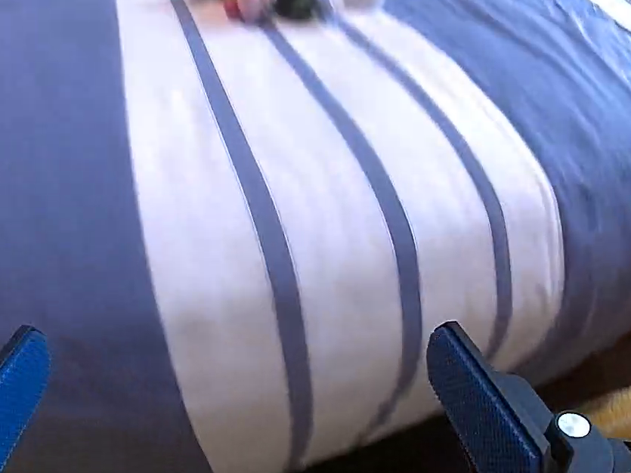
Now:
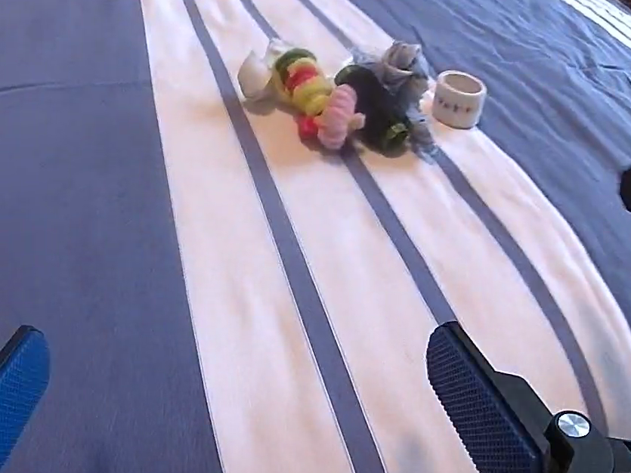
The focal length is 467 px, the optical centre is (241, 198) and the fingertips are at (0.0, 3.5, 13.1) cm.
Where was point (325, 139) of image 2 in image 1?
[244, 10]
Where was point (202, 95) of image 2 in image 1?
out of view
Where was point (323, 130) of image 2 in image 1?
[242, 4]
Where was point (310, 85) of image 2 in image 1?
out of view
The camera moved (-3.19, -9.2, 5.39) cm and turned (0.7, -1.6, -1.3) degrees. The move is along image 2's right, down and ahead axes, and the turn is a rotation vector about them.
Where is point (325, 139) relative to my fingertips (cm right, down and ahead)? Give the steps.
In image 1: (244, 10)
Lens distortion: too large to triangulate
Estimated depth ≈ 24.2 cm
Right of the camera = (x − centre x) × depth ÷ focal length = (325 − 241) × 24.2 ÷ 467 = 4.4 cm
Down from the camera = (y − centre y) × depth ÷ focal length = (139 − 198) × 24.2 ÷ 467 = -3.1 cm
Offset = (right, down, depth) − fingertips = (4.4, -3.1, 24.2) − (0.0, 3.5, 13.1) = (4.4, -6.6, 11.1) cm
Between the fingers? no
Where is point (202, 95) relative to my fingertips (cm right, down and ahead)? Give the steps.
In image 1: out of view, so can't triangulate
Estimated depth ≈ 29.1 cm
Right of the camera = (x − centre x) × depth ÷ focal length = (202 − 241) × 29.1 ÷ 467 = -2.4 cm
Down from the camera = (y − centre y) × depth ÷ focal length = (95 − 198) × 29.1 ÷ 467 = -6.4 cm
Offset = (right, down, depth) − fingertips = (-2.4, -6.4, 29.1) − (0.0, 3.5, 13.1) = (-2.4, -9.9, 16.0) cm
Between the fingers? no
